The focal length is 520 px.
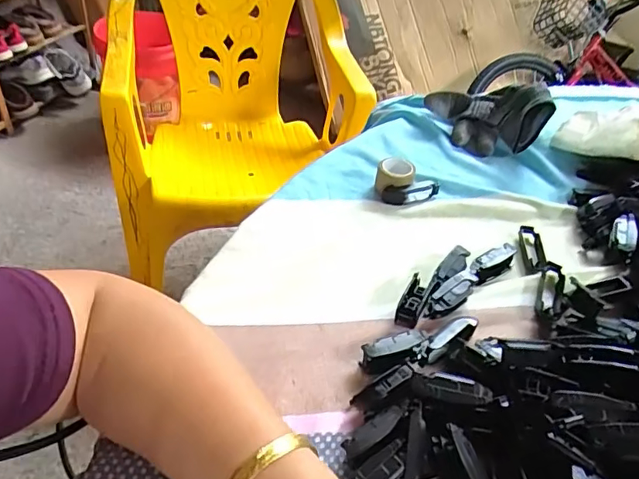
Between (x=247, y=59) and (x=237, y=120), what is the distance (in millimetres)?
166

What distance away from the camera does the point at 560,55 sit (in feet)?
6.88

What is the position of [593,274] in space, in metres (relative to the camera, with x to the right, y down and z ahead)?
(0.228, 0.029, 0.433)

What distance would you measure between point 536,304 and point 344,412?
18.0 centimetres

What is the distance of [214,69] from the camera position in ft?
4.61

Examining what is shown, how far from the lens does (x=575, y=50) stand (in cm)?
205.6

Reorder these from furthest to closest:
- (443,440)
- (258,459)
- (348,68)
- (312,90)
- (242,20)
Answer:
(312,90), (242,20), (348,68), (443,440), (258,459)

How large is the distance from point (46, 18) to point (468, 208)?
236.0 centimetres

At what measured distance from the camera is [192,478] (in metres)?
0.25

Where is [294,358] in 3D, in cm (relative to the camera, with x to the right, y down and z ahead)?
(-1.7, 8.0, 35.0)

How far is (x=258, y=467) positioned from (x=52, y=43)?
94.81 inches

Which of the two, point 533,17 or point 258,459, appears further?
point 533,17

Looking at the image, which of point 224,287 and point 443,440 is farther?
point 224,287

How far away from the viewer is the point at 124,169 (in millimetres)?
1125

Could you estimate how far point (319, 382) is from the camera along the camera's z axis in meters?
0.34

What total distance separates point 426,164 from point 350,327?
239 mm

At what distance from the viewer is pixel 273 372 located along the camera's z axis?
34.0 centimetres

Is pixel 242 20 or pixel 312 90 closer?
pixel 242 20

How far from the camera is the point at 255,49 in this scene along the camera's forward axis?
139.5 centimetres

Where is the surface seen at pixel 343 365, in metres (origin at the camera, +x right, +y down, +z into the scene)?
(0.016, 0.084, 0.349)

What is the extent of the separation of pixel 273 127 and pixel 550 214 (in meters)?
1.05

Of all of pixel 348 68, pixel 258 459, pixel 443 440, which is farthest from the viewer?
pixel 348 68

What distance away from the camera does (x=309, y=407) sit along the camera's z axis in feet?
1.06
